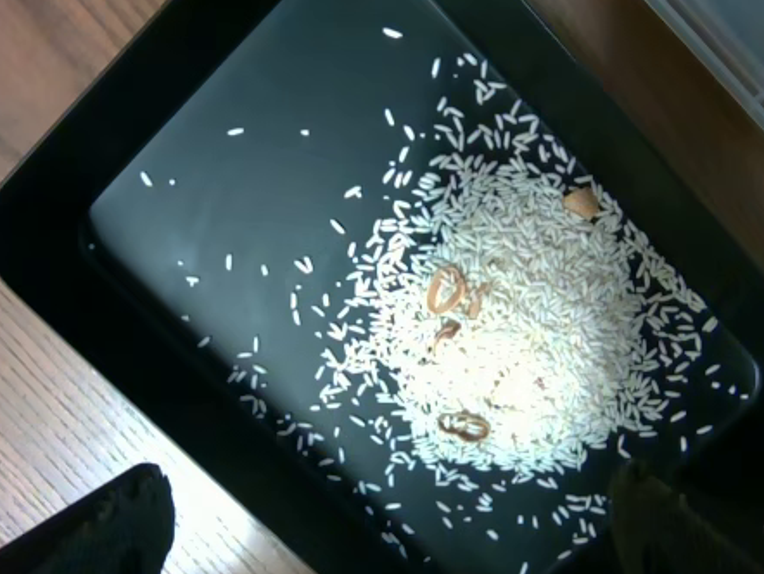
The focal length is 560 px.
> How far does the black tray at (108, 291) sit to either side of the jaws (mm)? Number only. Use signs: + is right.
-112
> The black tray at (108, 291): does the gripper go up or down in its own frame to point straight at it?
down
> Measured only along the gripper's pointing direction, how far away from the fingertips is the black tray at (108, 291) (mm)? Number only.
132
